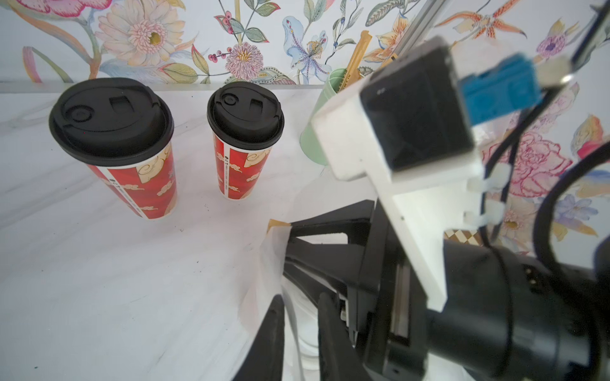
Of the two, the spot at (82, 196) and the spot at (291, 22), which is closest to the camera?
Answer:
The spot at (82, 196)
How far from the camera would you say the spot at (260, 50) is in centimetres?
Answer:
49.4 centimeters
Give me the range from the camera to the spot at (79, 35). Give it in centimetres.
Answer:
34.7 centimeters
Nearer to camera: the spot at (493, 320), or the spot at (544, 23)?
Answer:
The spot at (493, 320)
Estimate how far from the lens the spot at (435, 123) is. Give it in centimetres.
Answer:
6.2 centimeters
